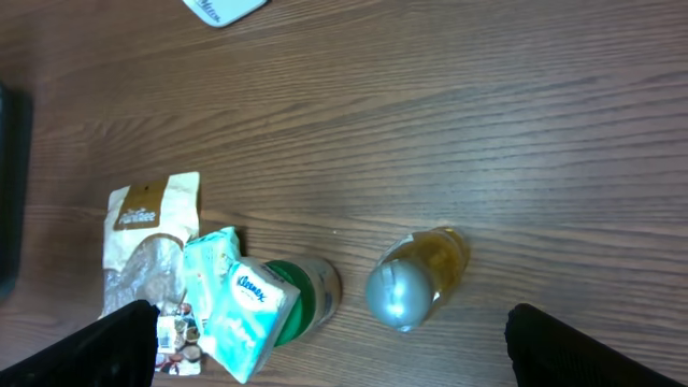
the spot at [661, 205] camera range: 253 millimeters.
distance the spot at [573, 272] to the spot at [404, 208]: 142 millimeters.
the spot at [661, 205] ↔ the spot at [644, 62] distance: 110 millimeters.
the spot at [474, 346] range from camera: 292 millimeters.
